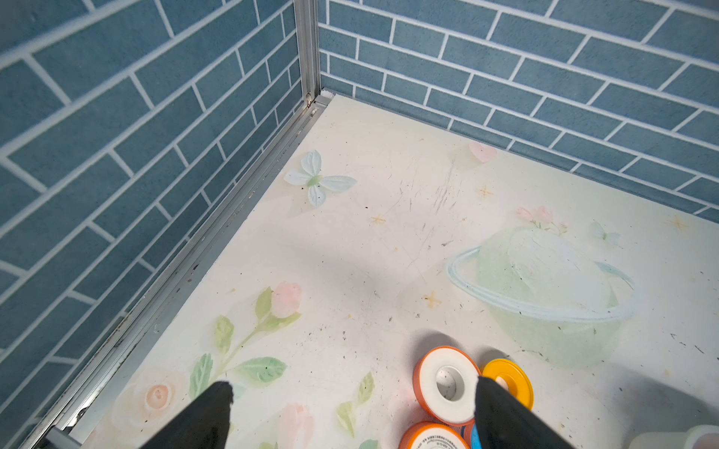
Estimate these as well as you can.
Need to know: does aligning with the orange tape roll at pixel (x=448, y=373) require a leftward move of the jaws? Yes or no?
no
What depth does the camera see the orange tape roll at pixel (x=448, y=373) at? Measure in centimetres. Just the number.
30
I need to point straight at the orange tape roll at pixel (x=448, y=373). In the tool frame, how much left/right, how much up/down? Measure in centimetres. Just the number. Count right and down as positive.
[12, 18]
